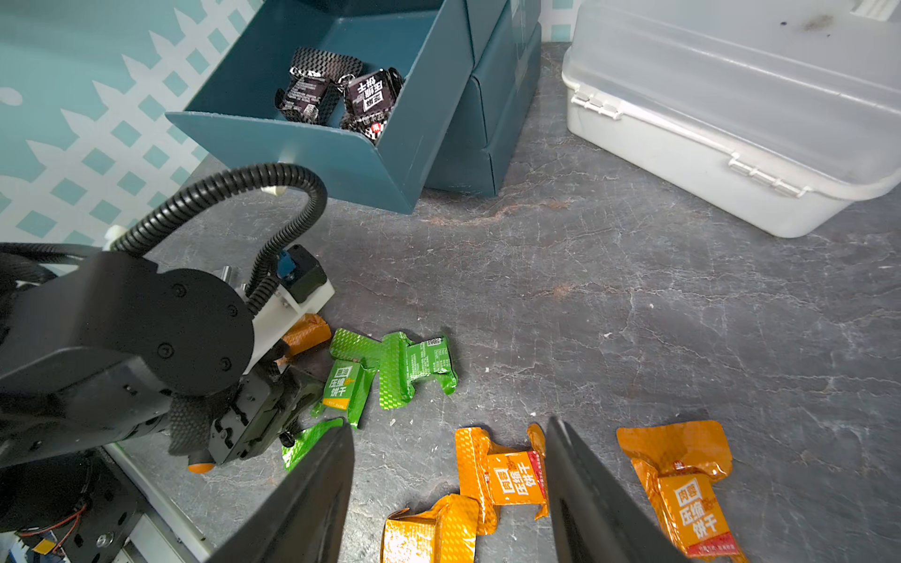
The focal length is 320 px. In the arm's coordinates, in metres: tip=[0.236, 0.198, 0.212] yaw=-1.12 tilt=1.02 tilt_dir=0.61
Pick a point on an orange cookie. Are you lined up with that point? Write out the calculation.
Orange cookie: at (507, 477)
Spot straight below the gripper: (503, 465)
Offset right in the picture ≈ 0.003 m
Offset up in the picture ≈ -0.008 m
Picture right, in the arm's axes = (cos(yaw), sin(yaw)) = (cos(-1.12), sin(-1.12)) = (0.436, -0.900)
Picture up, in the arm's axes = (-sin(yaw), cos(yaw)) = (0.900, 0.436)
Move = offset right × picture right + offset up × picture up = 0.003 × (0.436, -0.900) + (-0.008) × (0.900, 0.436) = (-0.006, -0.006) m
Target = tip + move = (0.236, 0.198) + (-0.006, -0.006) = (0.230, 0.192) m
Length of the move = √((-0.006)² + (-0.006)²) = 0.008 m
Lined up (within 0.02 m)? 0.008 < 0.02, so yes
